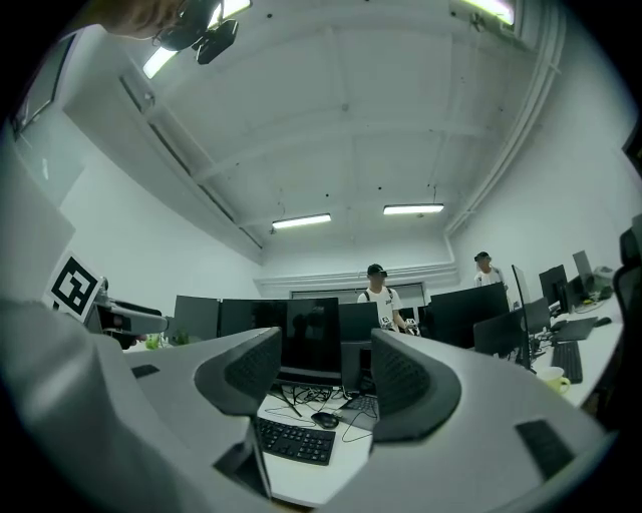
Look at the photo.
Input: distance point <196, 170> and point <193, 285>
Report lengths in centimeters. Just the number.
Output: 217.9
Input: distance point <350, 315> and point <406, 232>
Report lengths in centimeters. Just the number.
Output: 361.2
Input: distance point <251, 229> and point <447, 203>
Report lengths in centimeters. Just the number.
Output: 518.5
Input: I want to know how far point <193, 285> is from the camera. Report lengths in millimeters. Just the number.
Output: 2092
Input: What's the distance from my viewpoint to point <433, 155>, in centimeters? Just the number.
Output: 203.0
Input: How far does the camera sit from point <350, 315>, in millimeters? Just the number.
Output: 904
